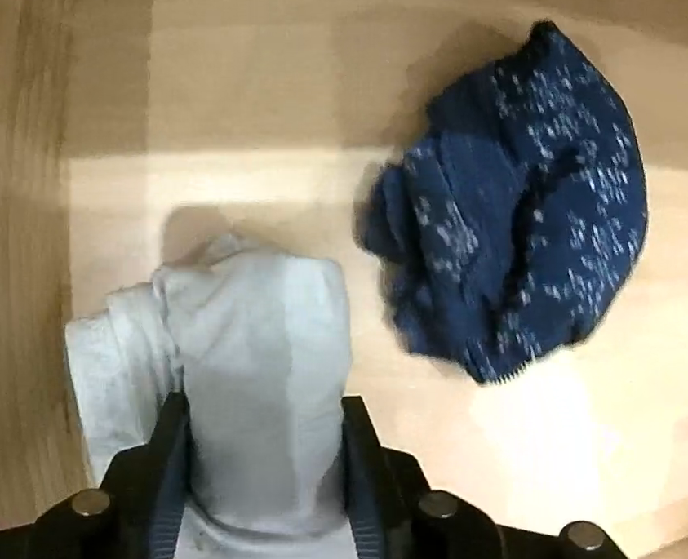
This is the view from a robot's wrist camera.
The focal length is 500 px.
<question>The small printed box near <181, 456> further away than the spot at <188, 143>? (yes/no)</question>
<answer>The camera can't see the small printed box from here.</answer>
